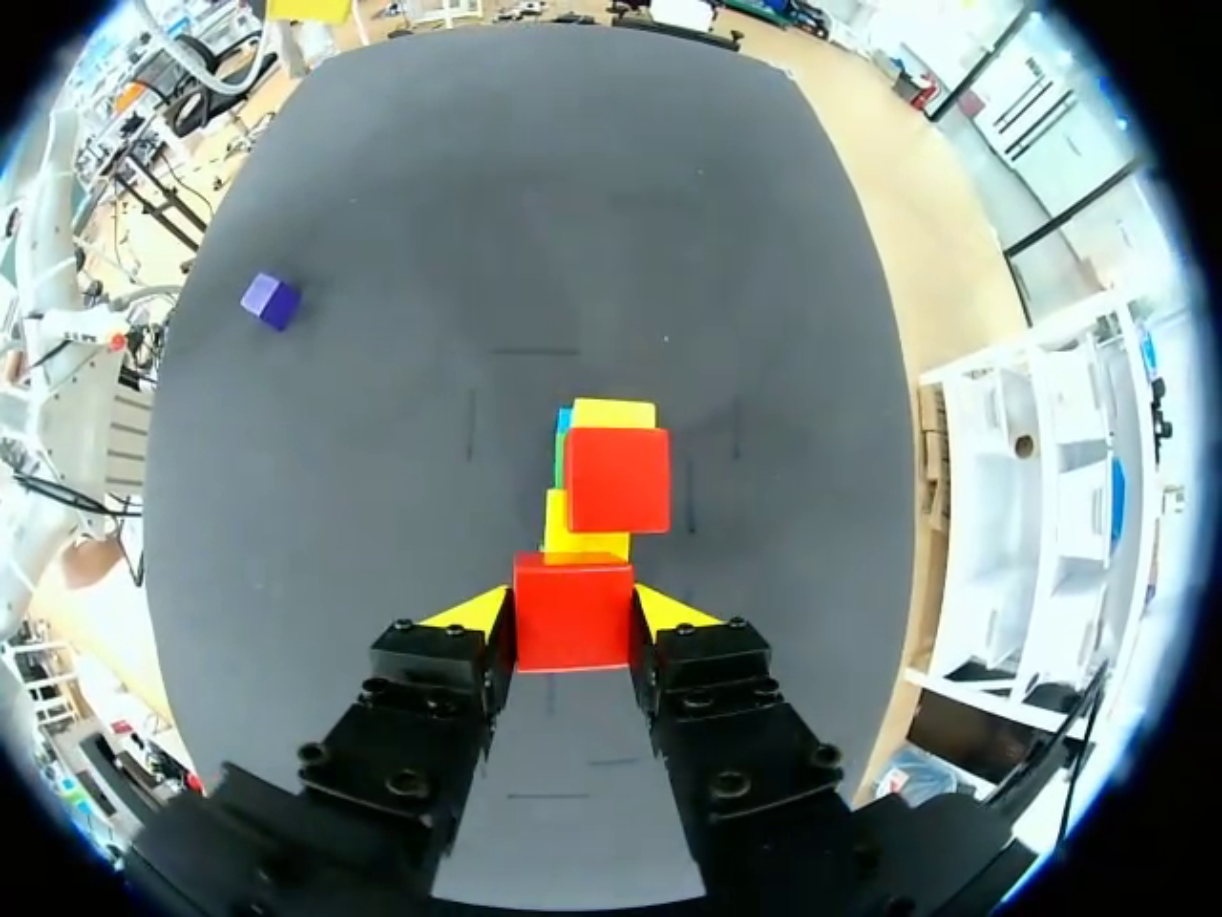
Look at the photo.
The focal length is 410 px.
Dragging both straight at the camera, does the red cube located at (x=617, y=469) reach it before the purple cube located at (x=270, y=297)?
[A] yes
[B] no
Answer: [A]
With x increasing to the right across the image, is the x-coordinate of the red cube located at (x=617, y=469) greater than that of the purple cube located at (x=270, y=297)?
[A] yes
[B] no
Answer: [A]
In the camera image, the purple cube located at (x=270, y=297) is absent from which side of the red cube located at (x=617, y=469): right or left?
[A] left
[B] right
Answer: [B]
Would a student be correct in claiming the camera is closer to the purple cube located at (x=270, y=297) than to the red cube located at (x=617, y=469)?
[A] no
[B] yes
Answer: [A]
